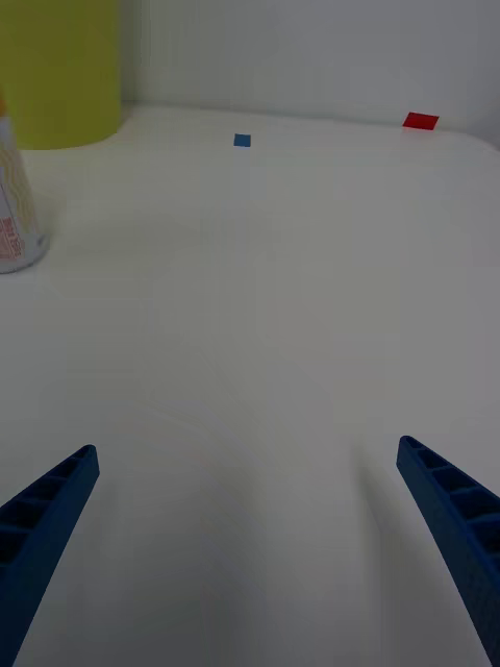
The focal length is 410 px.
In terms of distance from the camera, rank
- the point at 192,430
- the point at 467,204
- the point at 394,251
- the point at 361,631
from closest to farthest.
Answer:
1. the point at 361,631
2. the point at 192,430
3. the point at 394,251
4. the point at 467,204

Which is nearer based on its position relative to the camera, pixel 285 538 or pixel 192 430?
pixel 285 538

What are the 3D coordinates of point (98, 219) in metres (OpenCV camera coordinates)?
(-0.114, -0.091, 0.317)

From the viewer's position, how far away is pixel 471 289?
0.298 meters

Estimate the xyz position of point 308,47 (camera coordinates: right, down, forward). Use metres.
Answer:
(0.077, -0.355, 0.496)

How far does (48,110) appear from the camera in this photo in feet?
1.237

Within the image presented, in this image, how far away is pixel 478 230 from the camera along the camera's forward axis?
14.36 inches

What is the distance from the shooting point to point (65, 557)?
148 millimetres

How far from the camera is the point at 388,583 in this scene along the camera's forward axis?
15.2 centimetres

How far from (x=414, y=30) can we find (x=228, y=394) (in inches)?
20.85

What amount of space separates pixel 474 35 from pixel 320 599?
2.058 ft

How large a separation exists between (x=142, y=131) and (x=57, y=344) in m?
0.334

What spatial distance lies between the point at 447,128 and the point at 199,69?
35.0 centimetres

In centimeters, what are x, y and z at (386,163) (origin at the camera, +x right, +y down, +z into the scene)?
(16.1, -19.7, 46.2)

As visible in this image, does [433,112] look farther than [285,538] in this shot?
Yes

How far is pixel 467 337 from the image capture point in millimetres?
258

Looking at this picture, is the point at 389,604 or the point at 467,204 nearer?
the point at 389,604

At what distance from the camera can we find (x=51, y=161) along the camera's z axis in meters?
0.383

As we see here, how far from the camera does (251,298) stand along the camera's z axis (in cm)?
26.6

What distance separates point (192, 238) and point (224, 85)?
0.328 metres

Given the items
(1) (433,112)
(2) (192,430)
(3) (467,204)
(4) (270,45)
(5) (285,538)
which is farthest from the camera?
(1) (433,112)

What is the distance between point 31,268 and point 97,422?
0.134 meters

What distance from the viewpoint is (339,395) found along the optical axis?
21.5 centimetres
